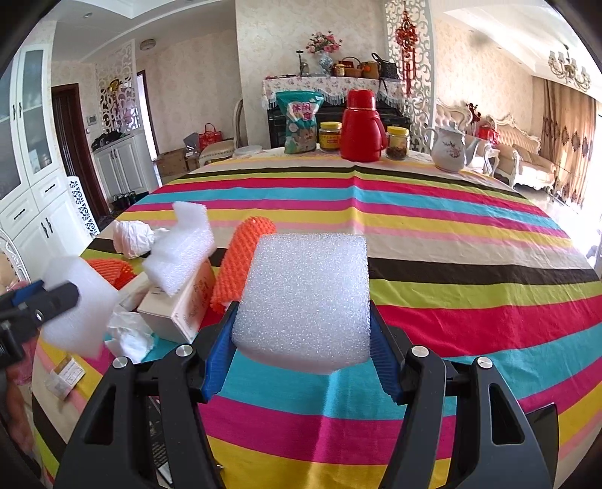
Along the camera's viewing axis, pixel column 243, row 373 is 19.3 centimeters out.
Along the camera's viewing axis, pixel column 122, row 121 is 214.2 centimeters out.
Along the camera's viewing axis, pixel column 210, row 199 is 51.6 centimeters out.
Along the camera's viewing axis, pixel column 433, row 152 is 63.2 centimeters out.
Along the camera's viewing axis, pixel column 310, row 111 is 70.0 centimeters out.
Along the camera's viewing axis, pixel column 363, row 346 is 8.8 centimeters out.
